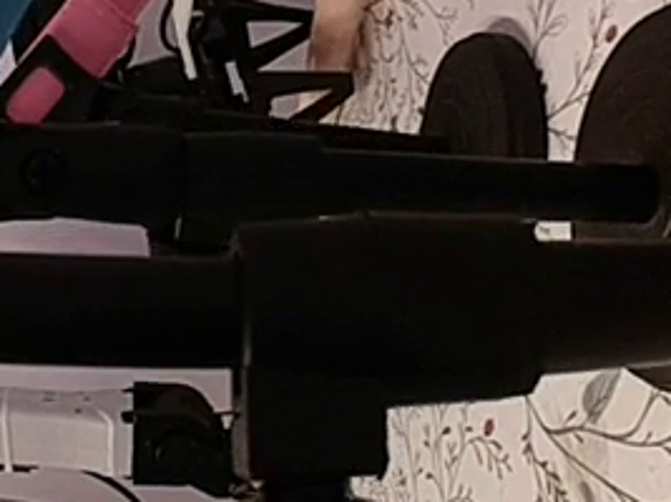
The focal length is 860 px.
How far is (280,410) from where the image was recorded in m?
0.081

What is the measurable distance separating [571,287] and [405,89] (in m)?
0.432

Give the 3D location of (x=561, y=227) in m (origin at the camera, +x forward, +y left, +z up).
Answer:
(0.314, -0.085, 0.008)

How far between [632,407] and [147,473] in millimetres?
469

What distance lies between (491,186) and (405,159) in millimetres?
23

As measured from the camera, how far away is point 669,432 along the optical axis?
0.246m

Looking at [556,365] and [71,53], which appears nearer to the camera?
[556,365]

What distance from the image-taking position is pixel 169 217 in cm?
19.9

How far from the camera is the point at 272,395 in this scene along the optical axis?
3.20 inches

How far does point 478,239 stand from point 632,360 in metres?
0.025

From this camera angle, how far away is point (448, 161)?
210mm

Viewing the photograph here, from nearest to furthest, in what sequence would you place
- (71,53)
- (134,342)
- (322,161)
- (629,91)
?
1. (134,342)
2. (322,161)
3. (629,91)
4. (71,53)

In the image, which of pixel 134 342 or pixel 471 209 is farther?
pixel 471 209

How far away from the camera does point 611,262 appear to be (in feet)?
0.305

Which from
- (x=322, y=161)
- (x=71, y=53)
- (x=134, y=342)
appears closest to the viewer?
(x=134, y=342)

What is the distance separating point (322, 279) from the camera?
0.274ft

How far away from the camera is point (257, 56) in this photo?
2.128ft

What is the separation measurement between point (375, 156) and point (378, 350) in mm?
126

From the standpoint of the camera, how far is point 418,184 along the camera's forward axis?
207 millimetres

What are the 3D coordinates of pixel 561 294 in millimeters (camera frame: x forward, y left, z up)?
(90, -24, -5)

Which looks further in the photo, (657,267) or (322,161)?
(322,161)

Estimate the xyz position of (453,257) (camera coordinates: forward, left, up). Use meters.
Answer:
(0.087, -0.012, -0.001)

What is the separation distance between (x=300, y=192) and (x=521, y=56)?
182 millimetres
